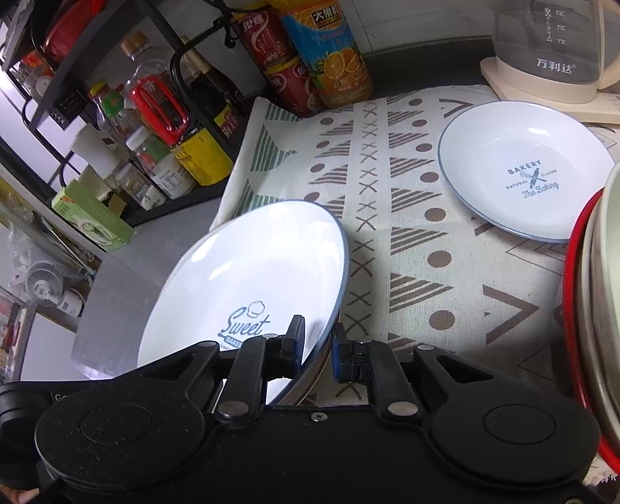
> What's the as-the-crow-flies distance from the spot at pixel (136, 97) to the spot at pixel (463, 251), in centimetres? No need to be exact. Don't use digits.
Thirty-seven centimetres.
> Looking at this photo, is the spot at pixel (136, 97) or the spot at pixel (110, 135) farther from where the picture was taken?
The spot at pixel (110, 135).
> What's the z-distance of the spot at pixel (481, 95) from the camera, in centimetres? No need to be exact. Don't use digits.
Twenty-seven centimetres.
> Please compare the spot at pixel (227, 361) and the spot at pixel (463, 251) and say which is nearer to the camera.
The spot at pixel (227, 361).
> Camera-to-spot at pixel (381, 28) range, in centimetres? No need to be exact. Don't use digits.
Thirty-two centimetres.
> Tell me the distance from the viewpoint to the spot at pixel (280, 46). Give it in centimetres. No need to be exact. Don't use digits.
Thirty-two centimetres.
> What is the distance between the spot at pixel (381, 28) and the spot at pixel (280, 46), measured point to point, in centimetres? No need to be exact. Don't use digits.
Fifteen centimetres.
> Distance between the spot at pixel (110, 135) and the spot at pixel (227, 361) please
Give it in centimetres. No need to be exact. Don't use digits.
Forty-eight centimetres.
